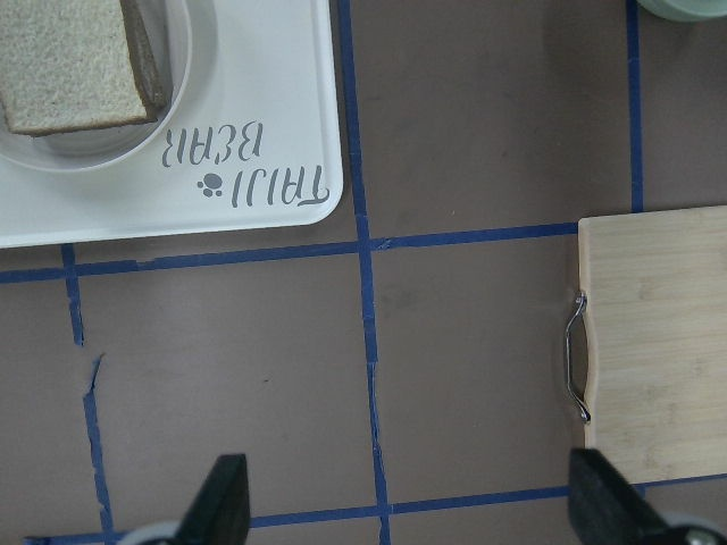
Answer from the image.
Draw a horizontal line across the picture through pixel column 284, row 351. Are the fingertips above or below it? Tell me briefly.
In the picture, the fingertips are below pixel column 284, row 351.
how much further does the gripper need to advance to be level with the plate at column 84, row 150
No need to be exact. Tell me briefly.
About 277mm.
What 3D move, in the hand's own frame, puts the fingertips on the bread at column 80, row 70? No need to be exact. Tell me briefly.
It's 220mm left, 179mm up and 243mm forward in the gripper's frame.
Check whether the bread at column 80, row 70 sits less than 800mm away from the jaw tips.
yes
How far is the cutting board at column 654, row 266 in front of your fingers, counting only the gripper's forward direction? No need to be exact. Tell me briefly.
It's 292mm.
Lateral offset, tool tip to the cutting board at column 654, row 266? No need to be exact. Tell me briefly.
Roughly 231mm right.
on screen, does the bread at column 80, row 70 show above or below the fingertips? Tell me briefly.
The bread at column 80, row 70 appears above the fingertips in the photo.
